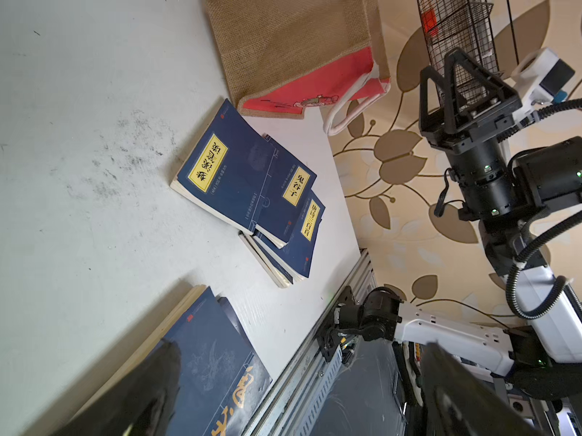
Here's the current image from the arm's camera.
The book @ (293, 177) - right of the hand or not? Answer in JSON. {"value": false}
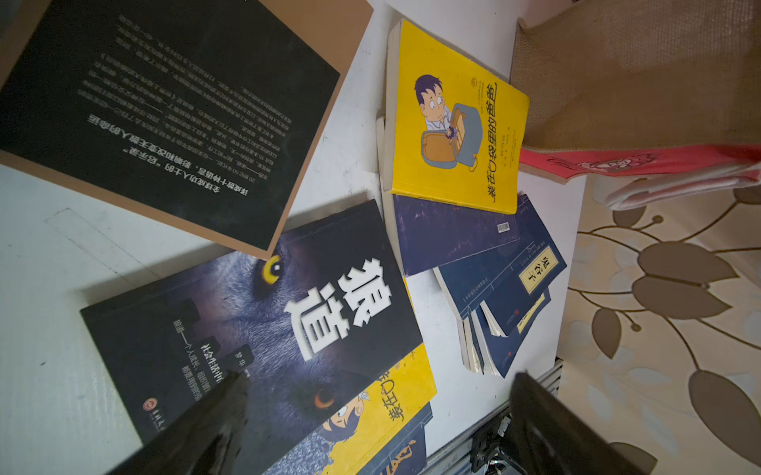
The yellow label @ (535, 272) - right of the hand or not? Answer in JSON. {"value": true}
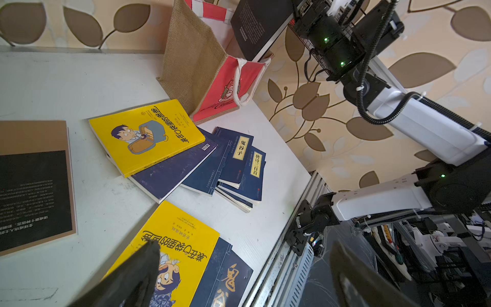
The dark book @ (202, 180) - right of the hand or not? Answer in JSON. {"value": false}
